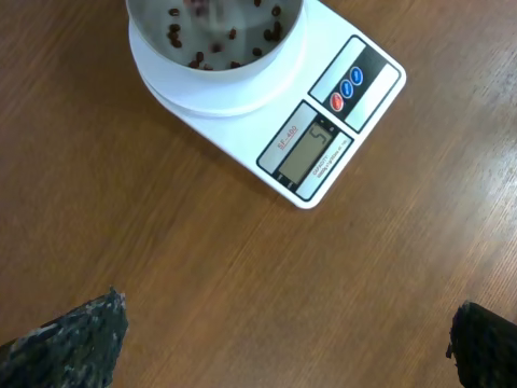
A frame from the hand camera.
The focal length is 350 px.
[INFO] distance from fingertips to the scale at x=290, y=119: 21.8 centimeters
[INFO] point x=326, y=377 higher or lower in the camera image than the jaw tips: lower
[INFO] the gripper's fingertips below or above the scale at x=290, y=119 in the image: below
